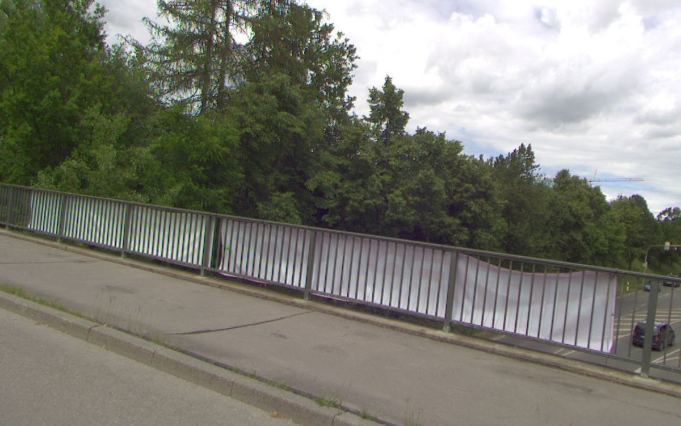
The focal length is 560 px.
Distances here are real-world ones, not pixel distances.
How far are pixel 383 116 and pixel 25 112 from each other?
1757 centimetres

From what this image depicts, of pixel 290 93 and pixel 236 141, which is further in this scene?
pixel 290 93

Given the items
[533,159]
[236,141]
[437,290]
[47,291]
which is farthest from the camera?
[533,159]

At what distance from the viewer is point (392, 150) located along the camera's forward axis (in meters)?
27.9

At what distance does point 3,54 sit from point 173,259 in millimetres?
13056

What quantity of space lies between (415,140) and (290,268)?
63.6 ft

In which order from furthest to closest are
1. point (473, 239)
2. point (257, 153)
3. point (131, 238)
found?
point (473, 239) > point (257, 153) > point (131, 238)

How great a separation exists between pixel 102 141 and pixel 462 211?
24.4 meters

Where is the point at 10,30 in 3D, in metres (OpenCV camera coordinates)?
(-9.57, -5.10, 17.39)

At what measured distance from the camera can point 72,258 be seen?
10.7m

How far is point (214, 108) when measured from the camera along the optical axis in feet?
81.7

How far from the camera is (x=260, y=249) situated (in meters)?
8.71

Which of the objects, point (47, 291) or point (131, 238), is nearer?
point (47, 291)

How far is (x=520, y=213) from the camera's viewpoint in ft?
131

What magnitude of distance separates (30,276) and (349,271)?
456cm

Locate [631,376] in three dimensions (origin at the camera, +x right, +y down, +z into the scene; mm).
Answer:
(15101, 8115, 27610)

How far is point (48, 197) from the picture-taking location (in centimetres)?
1235

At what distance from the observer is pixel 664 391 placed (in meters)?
25.7

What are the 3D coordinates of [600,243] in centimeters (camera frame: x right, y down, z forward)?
(2457, 276, 5104)

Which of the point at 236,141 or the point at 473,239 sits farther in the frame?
the point at 473,239

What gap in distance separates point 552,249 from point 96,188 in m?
39.0

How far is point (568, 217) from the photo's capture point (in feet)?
148

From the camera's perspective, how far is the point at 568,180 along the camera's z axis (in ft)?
157
